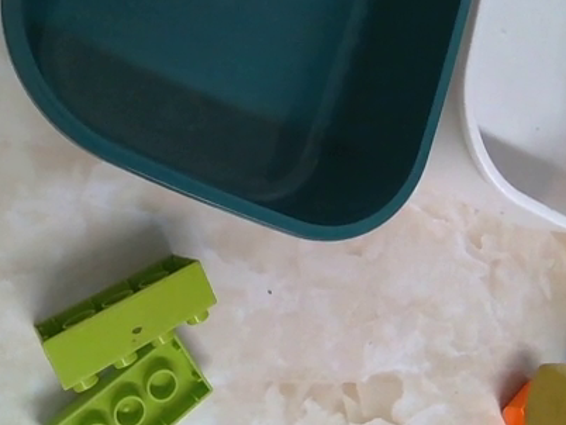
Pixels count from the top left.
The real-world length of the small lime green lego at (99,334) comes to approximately 6.2 cm.
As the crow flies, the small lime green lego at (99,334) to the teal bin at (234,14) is 15.3 cm.
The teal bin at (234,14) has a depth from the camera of 25.7 cm.
